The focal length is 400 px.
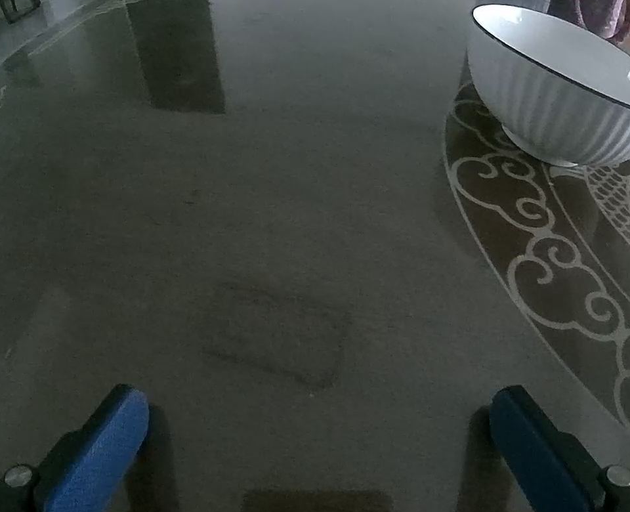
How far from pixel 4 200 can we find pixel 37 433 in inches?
5.39

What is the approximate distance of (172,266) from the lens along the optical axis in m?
0.14

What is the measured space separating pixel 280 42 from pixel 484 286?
22.8 centimetres

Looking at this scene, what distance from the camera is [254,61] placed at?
0.25m

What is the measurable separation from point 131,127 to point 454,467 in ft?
0.73

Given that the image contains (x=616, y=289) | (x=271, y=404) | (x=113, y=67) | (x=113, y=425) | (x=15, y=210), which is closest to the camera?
(x=113, y=425)

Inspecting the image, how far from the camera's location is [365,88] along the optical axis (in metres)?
0.22

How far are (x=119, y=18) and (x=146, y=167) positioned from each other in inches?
12.07

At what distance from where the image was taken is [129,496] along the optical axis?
0.306ft

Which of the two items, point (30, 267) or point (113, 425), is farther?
point (30, 267)

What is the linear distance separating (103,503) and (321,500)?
57mm

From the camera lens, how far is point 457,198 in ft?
0.54

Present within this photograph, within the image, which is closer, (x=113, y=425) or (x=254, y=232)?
(x=113, y=425)

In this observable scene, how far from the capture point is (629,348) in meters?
0.12

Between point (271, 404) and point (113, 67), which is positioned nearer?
point (271, 404)

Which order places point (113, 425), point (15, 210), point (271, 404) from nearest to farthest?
point (113, 425) < point (271, 404) < point (15, 210)

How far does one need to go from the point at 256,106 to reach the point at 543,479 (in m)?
0.21

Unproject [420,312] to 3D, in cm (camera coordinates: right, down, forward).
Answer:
(3.6, 1.9, 13.2)

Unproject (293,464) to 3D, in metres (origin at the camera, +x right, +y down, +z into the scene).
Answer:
(-0.006, 0.058, 0.102)

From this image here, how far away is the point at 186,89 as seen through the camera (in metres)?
0.23

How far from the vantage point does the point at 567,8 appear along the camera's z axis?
0.837 feet

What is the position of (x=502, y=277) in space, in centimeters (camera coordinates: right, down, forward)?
(7.0, 0.8, 14.0)

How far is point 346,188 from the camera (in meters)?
0.17
